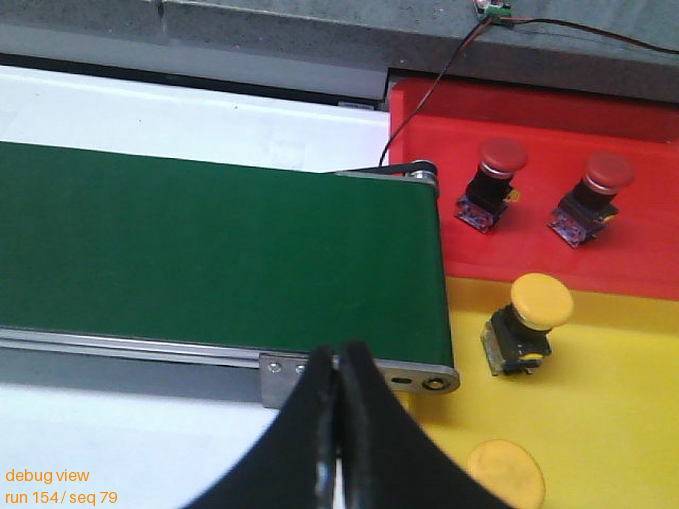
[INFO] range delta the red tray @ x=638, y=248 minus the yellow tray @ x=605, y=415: 10 cm
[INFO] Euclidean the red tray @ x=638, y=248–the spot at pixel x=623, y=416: 16 cm
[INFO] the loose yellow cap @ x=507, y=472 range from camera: 25 cm
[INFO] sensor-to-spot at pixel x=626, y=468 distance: 33 cm
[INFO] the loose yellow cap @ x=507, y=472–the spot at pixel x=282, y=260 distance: 17 cm
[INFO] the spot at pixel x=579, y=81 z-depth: 50 cm
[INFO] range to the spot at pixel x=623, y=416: 35 cm
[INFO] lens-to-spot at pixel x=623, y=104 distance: 53 cm
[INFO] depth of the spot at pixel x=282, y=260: 33 cm
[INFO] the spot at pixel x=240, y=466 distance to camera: 7 cm
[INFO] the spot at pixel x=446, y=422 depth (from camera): 34 cm
